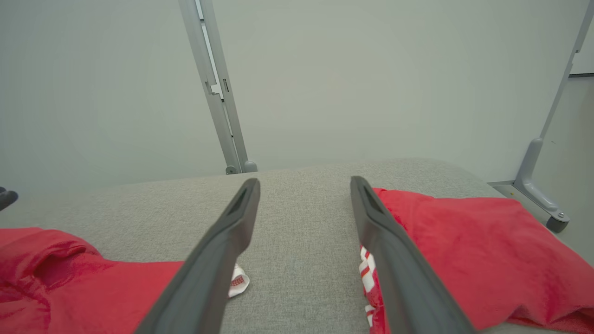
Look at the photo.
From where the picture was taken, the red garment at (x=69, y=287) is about 7.9 in away.
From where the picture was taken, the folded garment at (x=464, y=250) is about 7.7 in away.
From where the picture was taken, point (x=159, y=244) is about 10.9 in away.
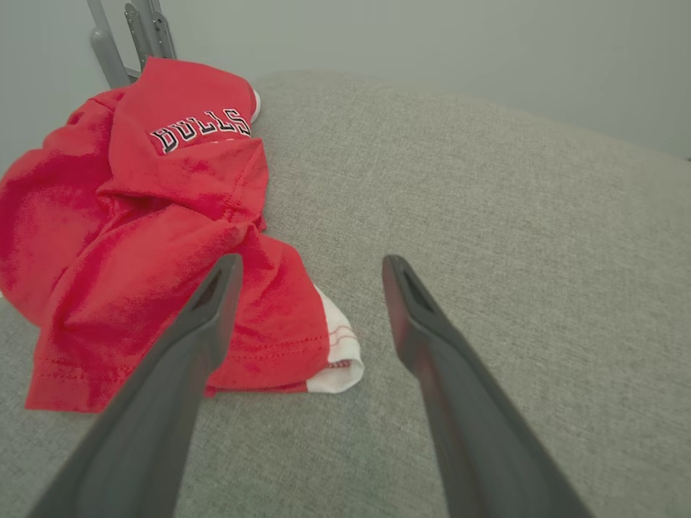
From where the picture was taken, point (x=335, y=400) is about 5.8 in away.
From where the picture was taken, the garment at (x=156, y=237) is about 5.7 in away.
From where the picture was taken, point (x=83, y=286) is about 5.4 in away.
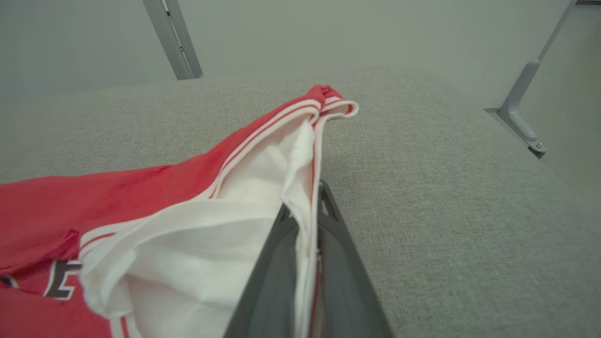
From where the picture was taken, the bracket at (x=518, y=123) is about 27.1 in away.
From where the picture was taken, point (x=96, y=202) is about 6.3 in away.
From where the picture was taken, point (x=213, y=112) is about 10.0 in away.
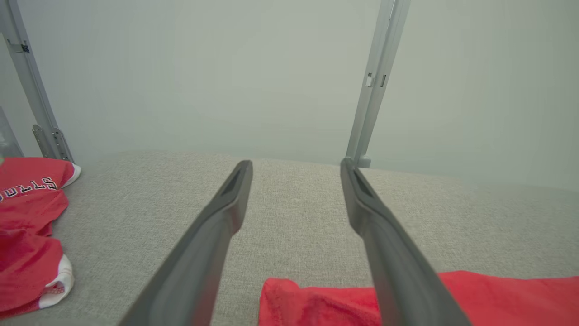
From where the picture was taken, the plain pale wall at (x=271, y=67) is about 23.7 in away.
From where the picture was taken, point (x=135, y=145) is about 28.7 in away.
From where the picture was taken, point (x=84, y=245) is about 8.4 in away.
